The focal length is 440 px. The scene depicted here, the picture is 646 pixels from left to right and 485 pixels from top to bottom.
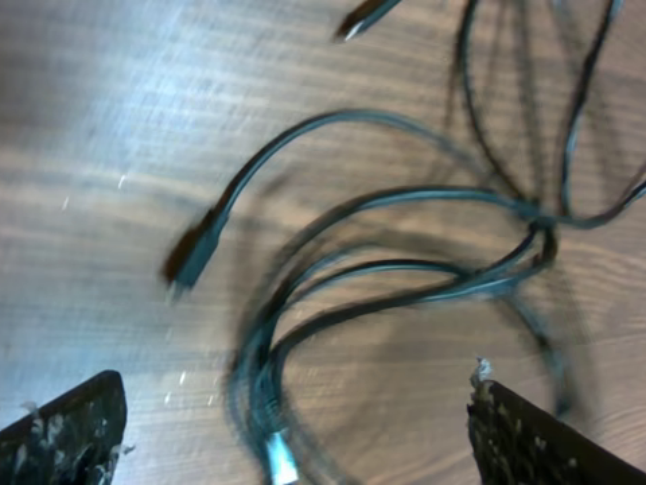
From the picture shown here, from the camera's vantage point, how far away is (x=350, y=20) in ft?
0.60

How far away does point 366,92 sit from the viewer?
19.6cm

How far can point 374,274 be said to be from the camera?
0.747 ft

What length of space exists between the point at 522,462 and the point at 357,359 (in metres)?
0.17

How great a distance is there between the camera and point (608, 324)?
0.39m

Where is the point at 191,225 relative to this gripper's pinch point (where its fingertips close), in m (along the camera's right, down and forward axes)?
(-0.047, -0.041, 0.075)

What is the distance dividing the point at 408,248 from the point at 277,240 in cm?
7.8

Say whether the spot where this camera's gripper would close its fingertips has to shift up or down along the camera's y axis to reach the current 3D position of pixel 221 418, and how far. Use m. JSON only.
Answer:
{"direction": "down", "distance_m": 0.048}

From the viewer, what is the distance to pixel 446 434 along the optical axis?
303 millimetres

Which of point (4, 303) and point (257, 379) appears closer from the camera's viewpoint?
point (4, 303)

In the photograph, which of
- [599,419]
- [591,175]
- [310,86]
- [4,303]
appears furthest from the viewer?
[599,419]

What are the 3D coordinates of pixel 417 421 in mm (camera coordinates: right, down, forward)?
(61, 114, 282)

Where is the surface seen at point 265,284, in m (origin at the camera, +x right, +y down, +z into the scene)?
(-0.026, 0.019, 0.195)

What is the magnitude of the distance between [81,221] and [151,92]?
0.169 feet

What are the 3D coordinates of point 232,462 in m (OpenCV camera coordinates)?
(-0.045, 0.109, 0.213)

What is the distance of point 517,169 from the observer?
26.5cm

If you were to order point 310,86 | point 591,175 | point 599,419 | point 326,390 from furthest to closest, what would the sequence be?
point 599,419 → point 591,175 → point 326,390 → point 310,86

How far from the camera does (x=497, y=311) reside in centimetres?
29.4

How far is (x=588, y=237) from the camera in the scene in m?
0.33

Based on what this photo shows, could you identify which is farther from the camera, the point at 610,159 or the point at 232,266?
the point at 610,159

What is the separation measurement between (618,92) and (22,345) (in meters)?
0.36

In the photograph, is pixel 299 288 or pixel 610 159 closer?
pixel 299 288

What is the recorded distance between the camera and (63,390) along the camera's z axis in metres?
0.16

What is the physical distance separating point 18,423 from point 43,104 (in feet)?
0.35

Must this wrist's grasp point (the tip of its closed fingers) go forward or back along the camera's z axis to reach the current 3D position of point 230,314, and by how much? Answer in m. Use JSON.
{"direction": "forward", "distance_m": 0.095}

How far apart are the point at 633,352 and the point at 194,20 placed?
0.48 metres

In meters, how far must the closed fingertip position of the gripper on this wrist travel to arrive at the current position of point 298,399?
0.14
